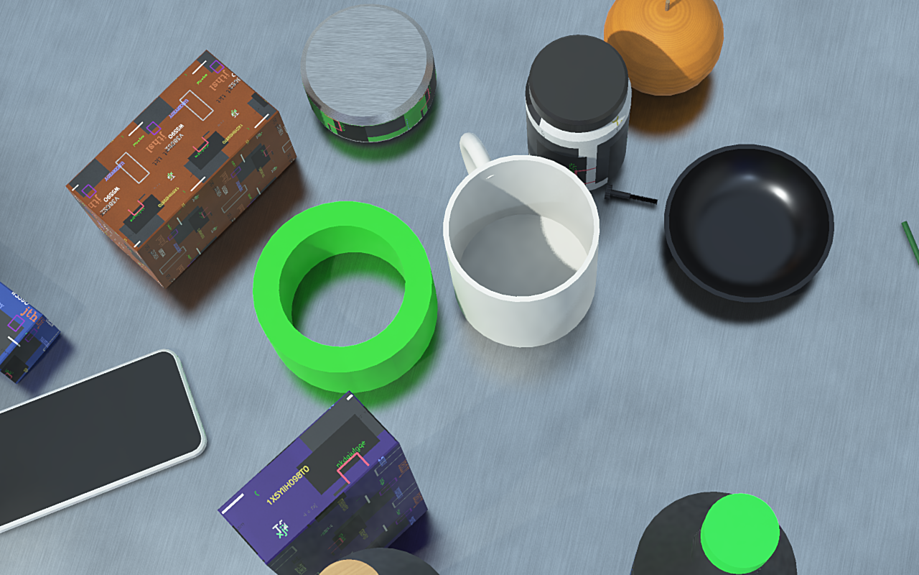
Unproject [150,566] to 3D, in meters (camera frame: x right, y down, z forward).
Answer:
(-0.185, 0.167, 0.961)

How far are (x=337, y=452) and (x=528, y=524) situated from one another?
204mm

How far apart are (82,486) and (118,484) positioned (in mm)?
22

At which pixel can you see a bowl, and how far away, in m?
(749, 223), 1.001 m

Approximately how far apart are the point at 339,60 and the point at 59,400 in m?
0.27

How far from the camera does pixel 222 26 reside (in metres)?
1.07

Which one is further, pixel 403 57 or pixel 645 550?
pixel 403 57

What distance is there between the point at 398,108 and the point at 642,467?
0.879 feet

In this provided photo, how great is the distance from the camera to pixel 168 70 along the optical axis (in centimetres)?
106.3

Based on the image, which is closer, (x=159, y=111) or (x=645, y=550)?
(x=645, y=550)

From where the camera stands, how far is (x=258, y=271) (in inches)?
37.94

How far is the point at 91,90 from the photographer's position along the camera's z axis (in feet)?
3.48

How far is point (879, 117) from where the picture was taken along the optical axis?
3.354ft

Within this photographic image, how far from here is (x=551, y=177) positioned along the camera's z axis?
94.4 centimetres

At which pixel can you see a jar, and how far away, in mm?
(579,107), 922 mm

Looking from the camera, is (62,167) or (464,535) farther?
(62,167)

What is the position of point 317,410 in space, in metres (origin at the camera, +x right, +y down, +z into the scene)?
(-0.087, 0.075, 0.984)

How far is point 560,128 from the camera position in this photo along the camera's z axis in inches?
36.61

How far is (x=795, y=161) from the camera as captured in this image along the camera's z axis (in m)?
0.99
